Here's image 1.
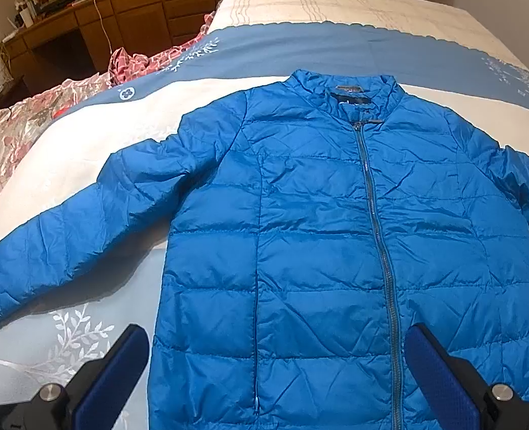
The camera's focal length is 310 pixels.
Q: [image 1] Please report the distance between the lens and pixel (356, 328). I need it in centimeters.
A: 25.8 centimeters.
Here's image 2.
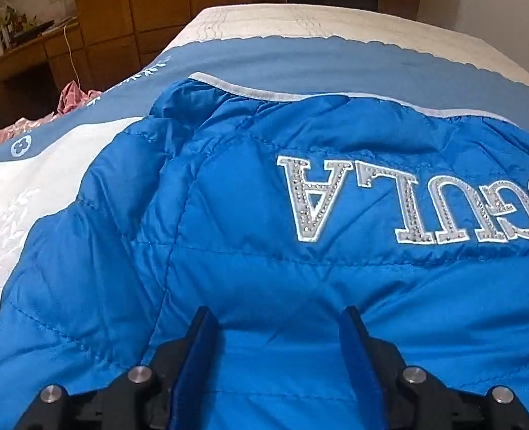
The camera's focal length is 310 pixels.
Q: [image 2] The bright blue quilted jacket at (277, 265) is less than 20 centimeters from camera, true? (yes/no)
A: Yes.
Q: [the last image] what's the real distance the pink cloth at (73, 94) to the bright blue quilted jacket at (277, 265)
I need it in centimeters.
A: 105.1 centimeters.
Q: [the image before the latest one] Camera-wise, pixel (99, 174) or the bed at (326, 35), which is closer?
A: Pixel (99, 174).
